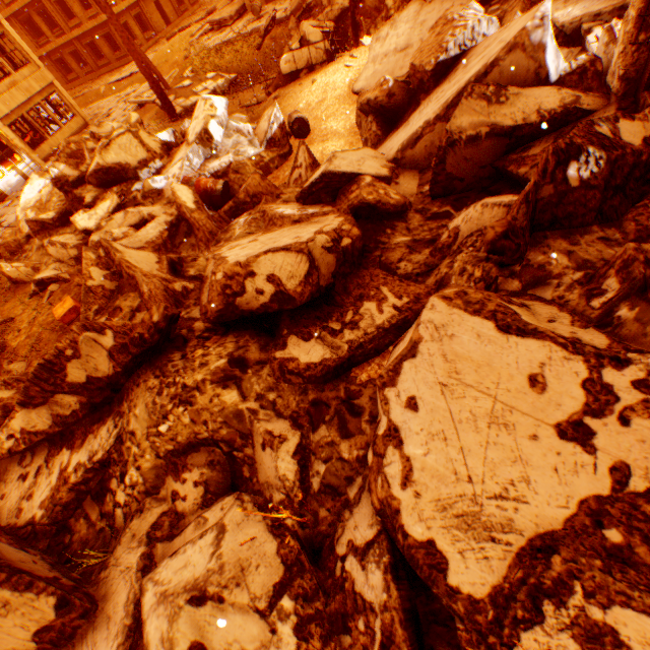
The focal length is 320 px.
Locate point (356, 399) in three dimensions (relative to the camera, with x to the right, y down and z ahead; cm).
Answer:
(31, 71, 311)

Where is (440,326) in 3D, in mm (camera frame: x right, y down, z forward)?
(819, 11, 2309)

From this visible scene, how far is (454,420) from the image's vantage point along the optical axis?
6.94 feet

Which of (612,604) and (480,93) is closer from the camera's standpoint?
(612,604)

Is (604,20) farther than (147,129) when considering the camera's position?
No

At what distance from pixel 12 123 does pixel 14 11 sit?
23.1 meters

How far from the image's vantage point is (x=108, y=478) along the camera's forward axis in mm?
3246

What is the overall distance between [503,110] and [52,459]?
6417mm

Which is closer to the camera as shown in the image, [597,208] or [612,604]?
[612,604]

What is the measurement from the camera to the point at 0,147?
26281 millimetres

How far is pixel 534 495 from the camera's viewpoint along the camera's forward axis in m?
1.87

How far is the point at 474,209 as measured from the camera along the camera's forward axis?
354cm

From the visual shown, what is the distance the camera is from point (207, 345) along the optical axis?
336 centimetres

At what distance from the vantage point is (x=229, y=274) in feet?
10.0

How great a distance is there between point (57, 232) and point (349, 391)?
32.3 feet

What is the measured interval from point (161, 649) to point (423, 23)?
12.0 metres

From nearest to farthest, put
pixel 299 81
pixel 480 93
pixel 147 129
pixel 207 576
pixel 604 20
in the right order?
pixel 207 576
pixel 480 93
pixel 604 20
pixel 299 81
pixel 147 129

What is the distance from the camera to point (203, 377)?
3.14 m

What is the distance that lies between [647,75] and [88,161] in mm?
11408

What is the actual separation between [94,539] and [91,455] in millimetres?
801

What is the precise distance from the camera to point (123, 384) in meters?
3.37

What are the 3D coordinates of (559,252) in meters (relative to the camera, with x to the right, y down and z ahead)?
(1.92, -0.60, 2.66)

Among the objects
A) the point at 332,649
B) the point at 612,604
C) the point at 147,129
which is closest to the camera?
the point at 612,604
